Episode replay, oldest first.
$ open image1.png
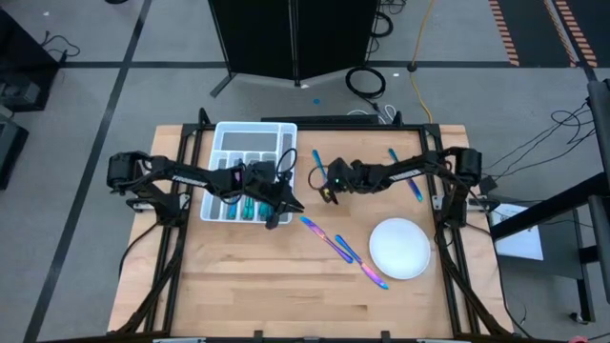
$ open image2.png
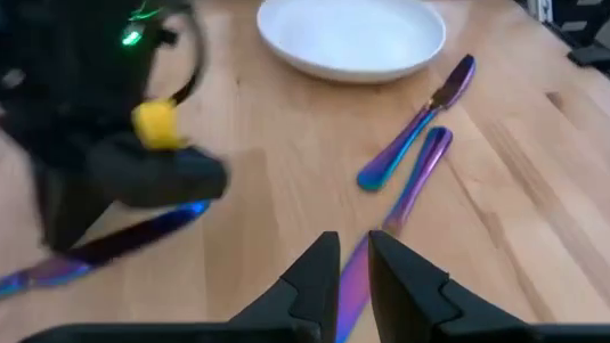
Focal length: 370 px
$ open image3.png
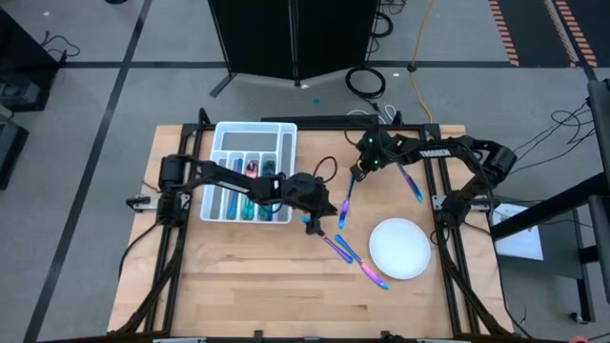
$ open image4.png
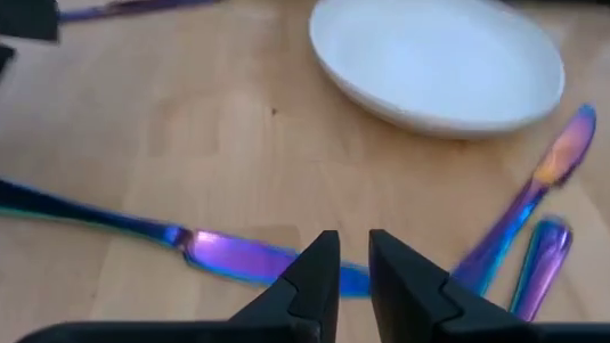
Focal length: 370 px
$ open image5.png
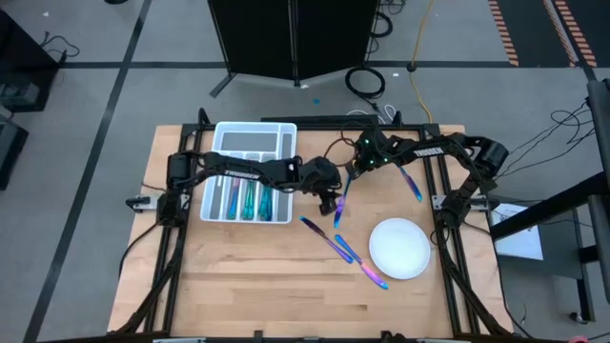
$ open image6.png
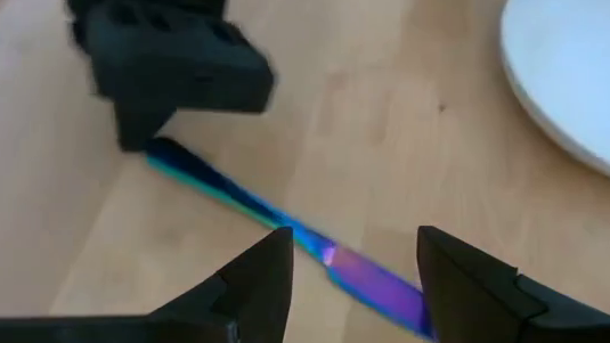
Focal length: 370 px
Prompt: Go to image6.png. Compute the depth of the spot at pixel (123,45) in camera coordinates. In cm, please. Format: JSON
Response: {"value_cm": 11.6}

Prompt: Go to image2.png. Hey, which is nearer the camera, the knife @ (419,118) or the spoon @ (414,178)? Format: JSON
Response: {"value": "spoon"}

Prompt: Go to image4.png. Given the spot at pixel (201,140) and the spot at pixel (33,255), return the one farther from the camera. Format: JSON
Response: {"value": "spot at pixel (201,140)"}

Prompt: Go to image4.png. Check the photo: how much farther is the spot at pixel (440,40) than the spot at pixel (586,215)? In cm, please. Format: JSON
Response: {"value_cm": 10.1}

